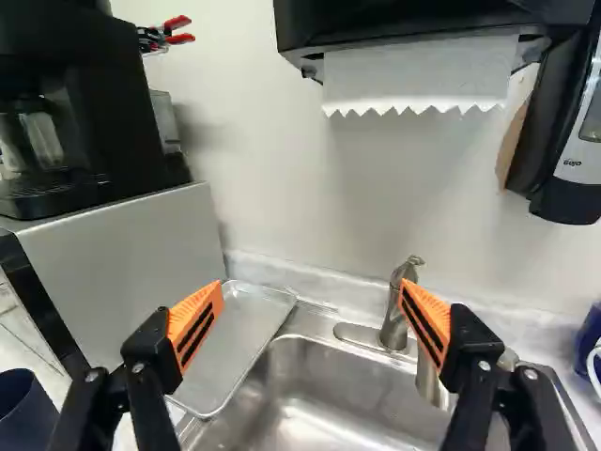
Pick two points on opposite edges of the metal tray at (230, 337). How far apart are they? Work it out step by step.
Real span: about 32.1 cm
Endpoints: (185, 409), (263, 287)
Span in the image = sqrt((263 - 185)^2 + (409 - 287)^2) = 145 px
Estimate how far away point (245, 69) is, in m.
0.49
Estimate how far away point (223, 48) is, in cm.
48.5
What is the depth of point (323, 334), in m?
0.53
